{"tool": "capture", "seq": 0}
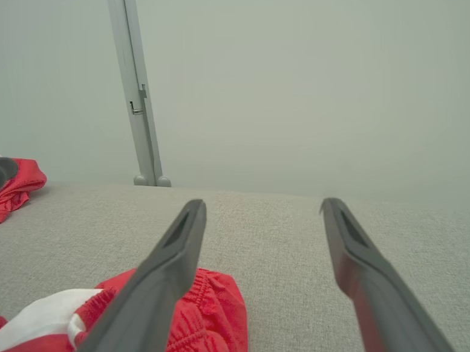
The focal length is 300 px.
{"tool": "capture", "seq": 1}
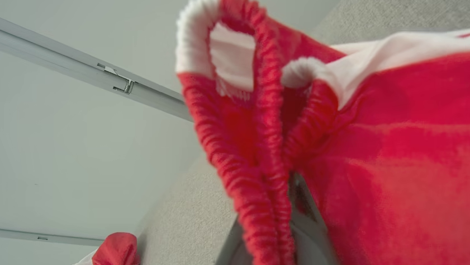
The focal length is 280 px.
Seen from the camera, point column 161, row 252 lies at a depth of 36.9 cm.
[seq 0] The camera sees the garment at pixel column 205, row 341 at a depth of 14.8 cm.
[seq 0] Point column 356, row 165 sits 70.0 cm from the camera.
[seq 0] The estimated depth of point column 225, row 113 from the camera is 73.5 cm.
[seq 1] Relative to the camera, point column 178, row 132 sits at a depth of 75.9 cm.
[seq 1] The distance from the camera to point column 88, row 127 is 72.0 cm.
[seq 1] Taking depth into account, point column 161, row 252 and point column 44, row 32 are 44.1 cm apart.
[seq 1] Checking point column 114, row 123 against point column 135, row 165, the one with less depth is point column 114, row 123.
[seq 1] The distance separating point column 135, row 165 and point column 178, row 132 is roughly 20.6 cm.
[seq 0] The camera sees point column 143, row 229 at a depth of 37.0 cm.
